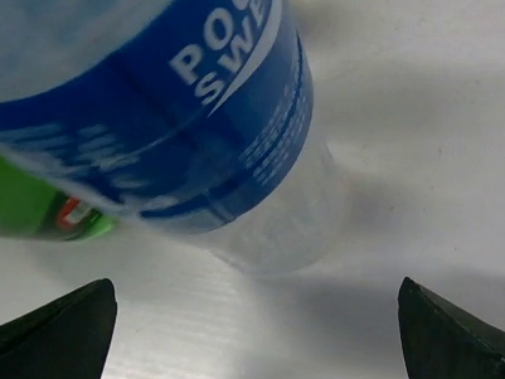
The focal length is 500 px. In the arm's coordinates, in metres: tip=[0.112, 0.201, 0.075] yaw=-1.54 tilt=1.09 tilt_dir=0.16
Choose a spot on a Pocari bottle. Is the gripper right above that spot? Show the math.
Pocari bottle: at (174, 98)
Going straight down, the gripper lands at: (297, 307)
Gap right in the image ≈ 0.010 m (measured in the arm's xy plane; from this camera angle, the point appears left of the landing spot)
Gap up in the image ≈ 0.024 m
Image right, in the arm's axes = (cos(yaw), sin(yaw)) = (cos(-1.54), sin(-1.54)) = (0.031, -1.000)
Image up, in the arm's axes = (-sin(yaw), cos(yaw)) = (1.000, 0.031)
Move = gap right · image right + gap up · image up = 0.010 · (0.031, -1.000) + 0.024 · (1.000, 0.031) = (0.024, -0.009) m
Target = tip + move = (0.112, 0.201) + (0.024, -0.009) = (0.136, 0.192) m
Length of the move = √(0.024² + (-0.009)²) = 0.026 m
Lined up (within 0.02 m)? 0.026 ≥ 0.02, so no
